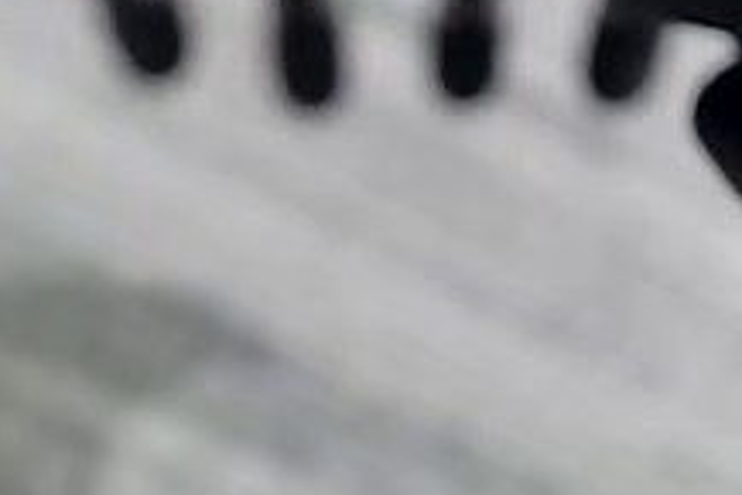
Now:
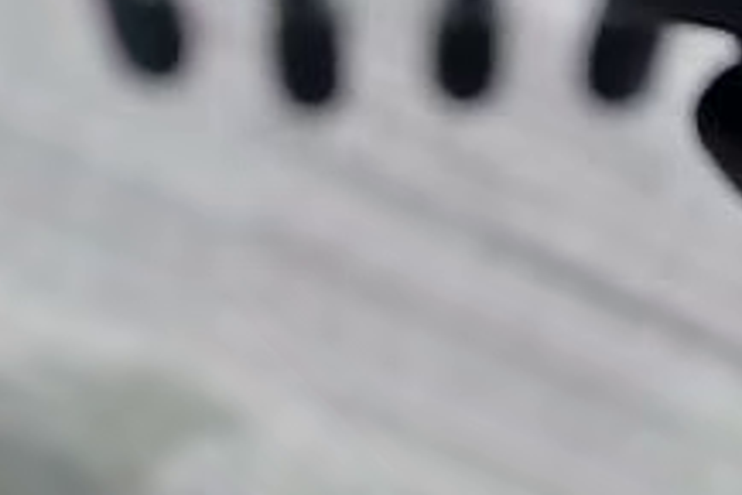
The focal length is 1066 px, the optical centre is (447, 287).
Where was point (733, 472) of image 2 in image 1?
[543, 235]
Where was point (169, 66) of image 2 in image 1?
on the gripper
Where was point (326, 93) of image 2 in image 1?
on the gripper
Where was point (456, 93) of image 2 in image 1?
on the gripper
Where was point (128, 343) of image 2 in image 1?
out of view
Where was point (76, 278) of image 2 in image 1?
out of view
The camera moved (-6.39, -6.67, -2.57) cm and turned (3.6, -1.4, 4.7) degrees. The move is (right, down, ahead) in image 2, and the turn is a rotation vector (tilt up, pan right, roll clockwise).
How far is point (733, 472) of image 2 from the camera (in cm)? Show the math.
In image 1: (543, 235)
Lens distortion: small
With the camera's turn undone = (543, 235) rotated by (-3.6, 1.4, -4.7) degrees = (567, 293)
Disparity in y = 293 - 472 = -179 px
Pixels from centre = 293 - 287 = 6 px
Depth = (focal length * move down - pixels from centre * move ahead) / disparity = (1066 * (-6.67) - 6 * (-2.57)) / (-179) = (-7110.22 - (-15.42)) / (-179) = -7094.8 / (-179) = 39.6 cm
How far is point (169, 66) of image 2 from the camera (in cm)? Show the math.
In image 1: it moves with the camera, so can't triangulate
Estimated depth ~ 16.8 cm
